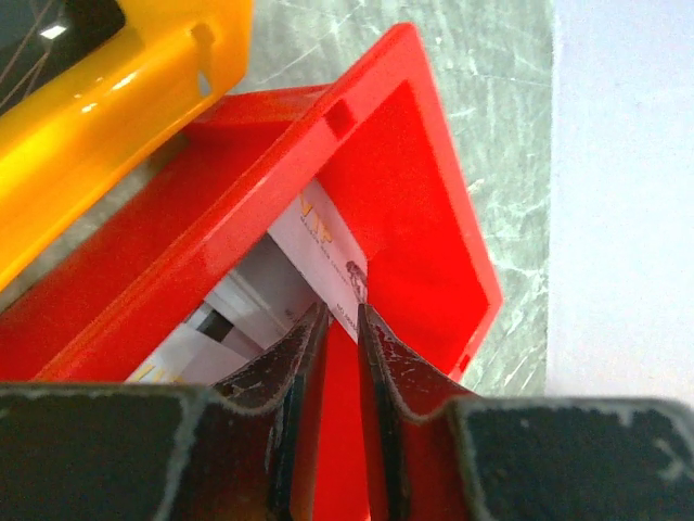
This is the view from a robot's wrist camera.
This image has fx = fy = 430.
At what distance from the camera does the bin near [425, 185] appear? ~5.7 inches
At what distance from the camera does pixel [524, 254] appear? ~15.1 inches
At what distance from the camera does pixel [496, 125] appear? ~11.8 inches
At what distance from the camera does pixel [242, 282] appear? ~6.4 inches
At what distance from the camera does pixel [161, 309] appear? ~3.2 inches
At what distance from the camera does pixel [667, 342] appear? ~15.3 inches
